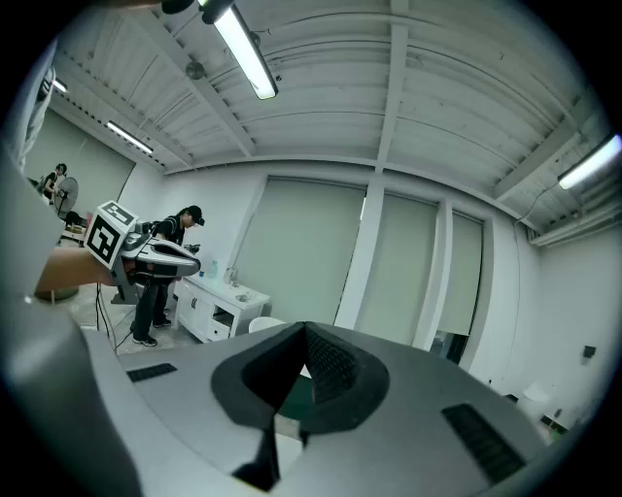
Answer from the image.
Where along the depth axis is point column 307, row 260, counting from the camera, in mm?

1794

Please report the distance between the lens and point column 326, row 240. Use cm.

180

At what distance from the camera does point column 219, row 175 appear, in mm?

2320

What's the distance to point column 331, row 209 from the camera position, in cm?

187

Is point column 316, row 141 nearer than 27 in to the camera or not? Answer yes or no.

no

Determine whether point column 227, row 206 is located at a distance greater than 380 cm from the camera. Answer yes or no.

no

